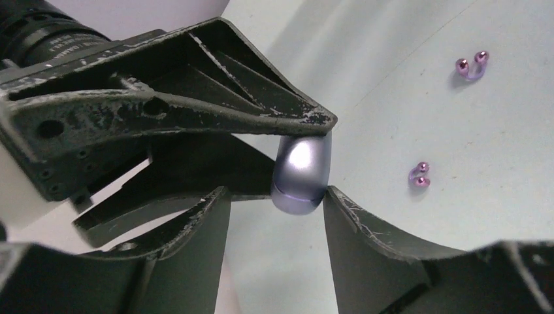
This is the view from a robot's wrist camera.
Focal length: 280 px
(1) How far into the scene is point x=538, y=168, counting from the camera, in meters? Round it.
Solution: roughly 0.25 meters
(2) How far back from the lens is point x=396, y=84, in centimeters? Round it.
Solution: roughly 36 centimeters
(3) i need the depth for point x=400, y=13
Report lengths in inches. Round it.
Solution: roughly 14 inches
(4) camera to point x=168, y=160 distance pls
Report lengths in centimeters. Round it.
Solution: roughly 16 centimeters
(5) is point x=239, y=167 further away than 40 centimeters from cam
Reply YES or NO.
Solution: NO
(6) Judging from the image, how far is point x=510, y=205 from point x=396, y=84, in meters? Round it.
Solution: roughly 0.18 meters
